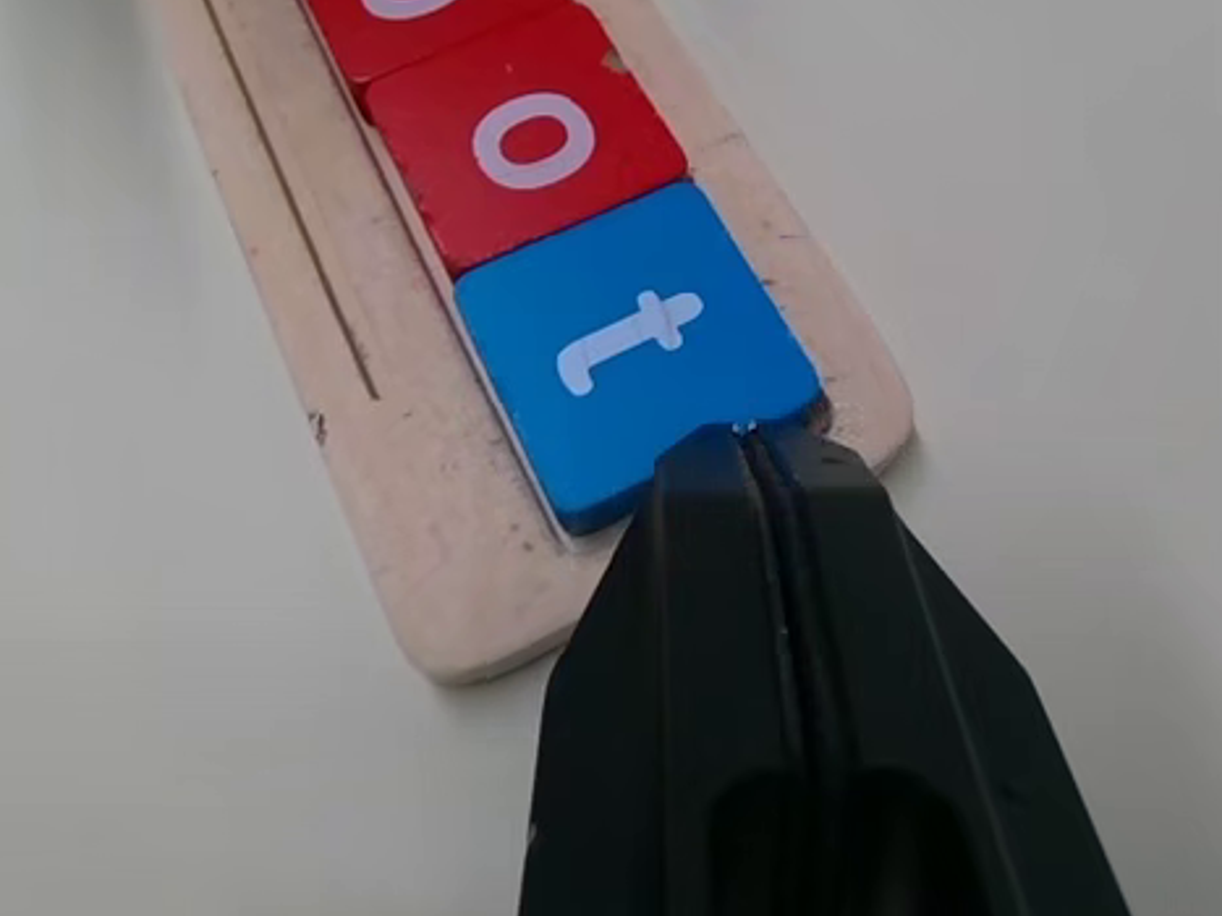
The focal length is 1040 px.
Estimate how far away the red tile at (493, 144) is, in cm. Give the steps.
True span ≈ 3.1 cm
Edges: (406, 182), (635, 84)
Span in the image = sqrt((635 - 406)^2 + (182 - 84)^2) = 249 px
Depth = focal length * true span / span in the image = 1040 * 3.1 / 249 = 12.9 cm
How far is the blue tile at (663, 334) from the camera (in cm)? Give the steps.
True span ≈ 3.1 cm
Edges: (508, 413), (761, 286)
Span in the image = sqrt((761 - 508)^2 + (413 - 286)^2) = 283 px
Depth = focal length * true span / span in the image = 1040 * 3.1 / 283 = 11.4 cm
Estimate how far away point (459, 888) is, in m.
0.100
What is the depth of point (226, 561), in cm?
11.3
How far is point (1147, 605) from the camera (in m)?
0.110
